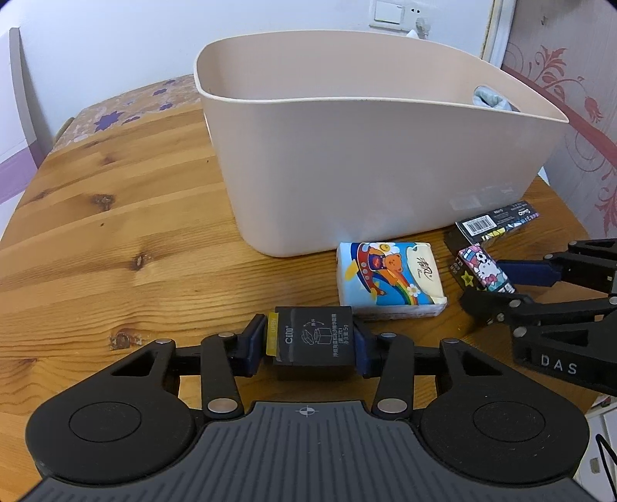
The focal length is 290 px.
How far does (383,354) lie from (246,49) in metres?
0.280

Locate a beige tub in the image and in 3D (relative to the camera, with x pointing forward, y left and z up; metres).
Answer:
(367,154), at (0.128, -0.028, 0.046)

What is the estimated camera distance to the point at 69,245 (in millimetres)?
205

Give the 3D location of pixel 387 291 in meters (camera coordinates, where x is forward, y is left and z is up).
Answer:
(0.163, -0.047, -0.023)

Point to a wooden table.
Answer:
(115,239)

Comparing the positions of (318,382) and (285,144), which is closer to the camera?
(285,144)

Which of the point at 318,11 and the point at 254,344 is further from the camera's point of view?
the point at 318,11

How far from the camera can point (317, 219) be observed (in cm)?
16.2

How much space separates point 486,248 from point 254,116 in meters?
0.204

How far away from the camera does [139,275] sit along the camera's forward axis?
0.623ft

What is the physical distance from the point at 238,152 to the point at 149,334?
128 millimetres

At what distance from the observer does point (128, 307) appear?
17.3 cm

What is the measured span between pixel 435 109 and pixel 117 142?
39.7cm

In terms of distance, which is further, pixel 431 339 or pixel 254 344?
pixel 431 339

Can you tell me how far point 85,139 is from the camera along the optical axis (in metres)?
0.338

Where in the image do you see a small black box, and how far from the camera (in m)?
(312, 342), 0.127 m

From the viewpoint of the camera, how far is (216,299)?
0.181 meters

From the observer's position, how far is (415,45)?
0.258 metres

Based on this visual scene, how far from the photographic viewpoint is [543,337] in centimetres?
9.3

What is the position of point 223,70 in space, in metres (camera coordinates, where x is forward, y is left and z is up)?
(0.227, 0.080, 0.174)
